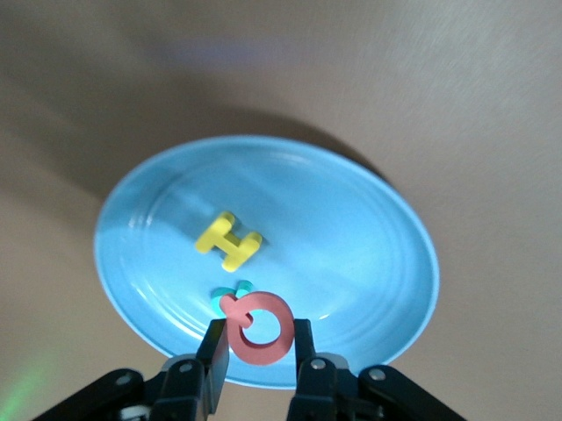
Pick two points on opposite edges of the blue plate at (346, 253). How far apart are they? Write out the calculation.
Real size ≈ 18.3 cm
Edge pixels: (96, 234), (437, 266)
Size in pixels = sqrt((437 - 96)^2 + (266 - 234)^2) = 342 px
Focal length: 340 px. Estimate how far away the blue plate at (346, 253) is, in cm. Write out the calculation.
Distance = focal length * real size / size in pixels = 340 * 18.3 / 342 = 18.2 cm
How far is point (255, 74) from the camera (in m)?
0.155
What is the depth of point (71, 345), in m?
0.290
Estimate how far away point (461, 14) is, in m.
0.136
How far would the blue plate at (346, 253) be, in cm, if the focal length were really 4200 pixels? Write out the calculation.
Distance = focal length * real size / size in pixels = 4200 * 18.3 / 342 = 224.7 cm
